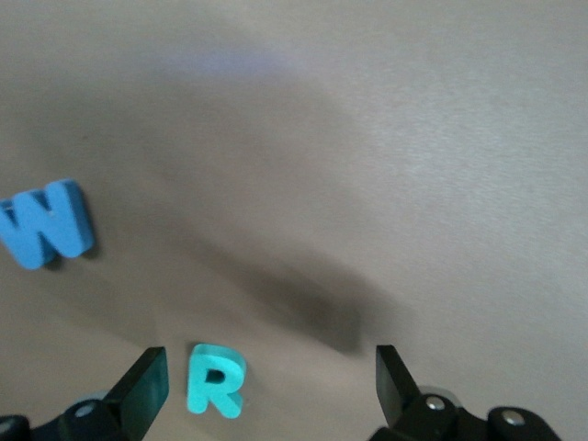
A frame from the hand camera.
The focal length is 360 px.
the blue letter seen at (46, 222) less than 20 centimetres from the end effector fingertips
Yes.

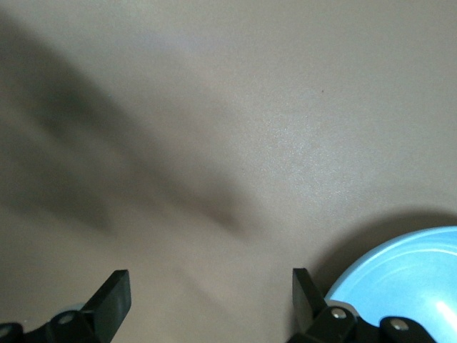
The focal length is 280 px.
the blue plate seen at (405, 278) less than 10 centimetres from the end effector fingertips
No.

